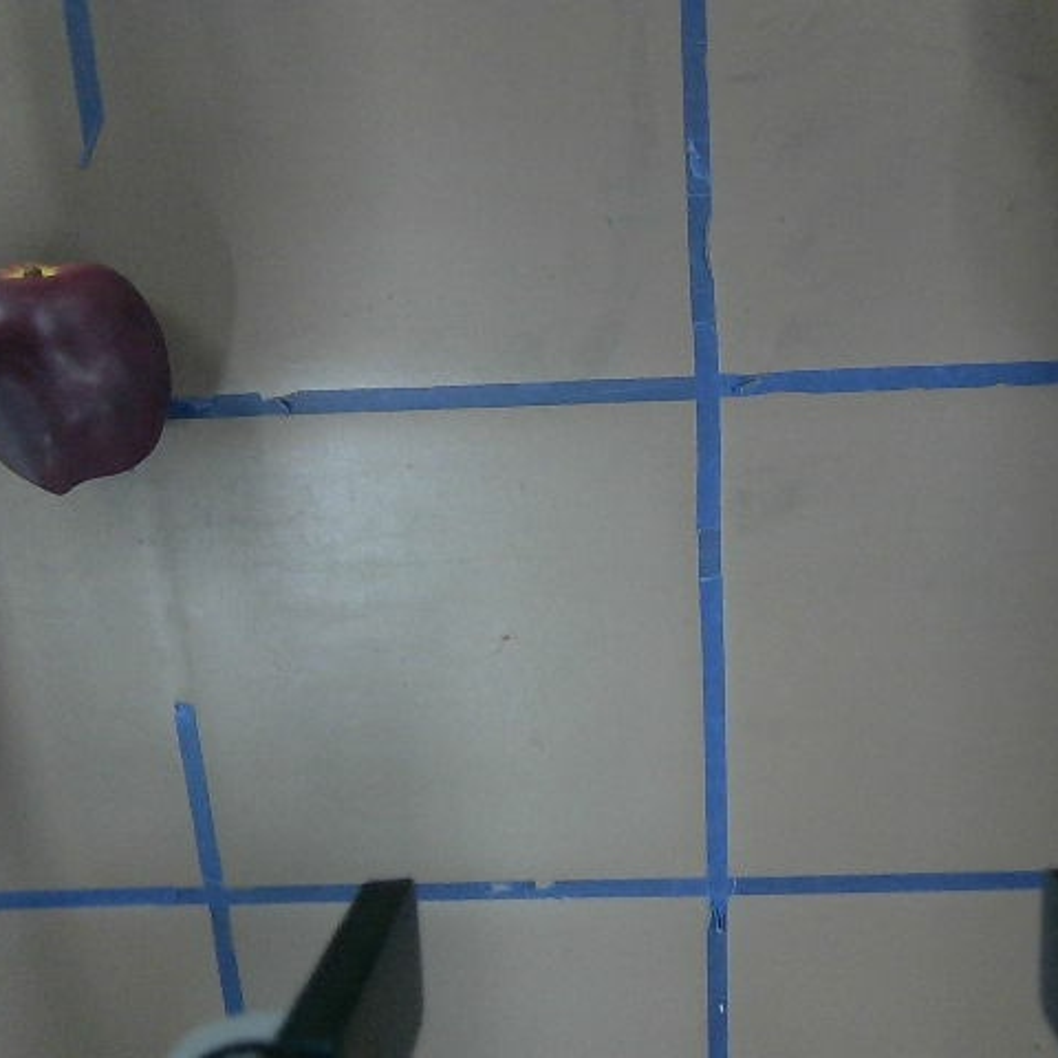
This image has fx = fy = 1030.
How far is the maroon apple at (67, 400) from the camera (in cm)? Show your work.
Real span ≈ 8.2 cm
Edge pixels: (16, 265), (96, 477)
Apparent span = √((96 − 16)² + (477 − 265)²) = 227 px
Distance from the camera = focal length × real span / apparent span = 1030 × 8.2 / 227 = 37.2 cm
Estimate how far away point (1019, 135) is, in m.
0.400
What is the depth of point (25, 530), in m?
0.454
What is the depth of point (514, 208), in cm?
41.2
